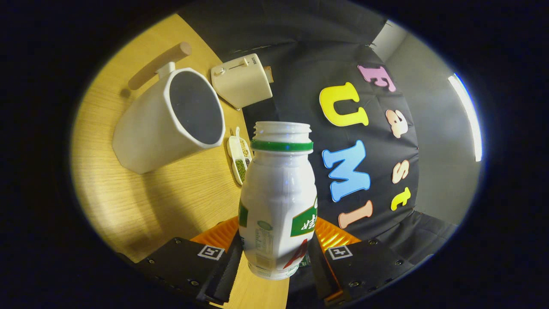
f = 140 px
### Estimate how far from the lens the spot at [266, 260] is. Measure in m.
0.086 m

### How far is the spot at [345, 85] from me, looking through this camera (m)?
0.772 m

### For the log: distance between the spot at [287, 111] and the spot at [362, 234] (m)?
1.104 m

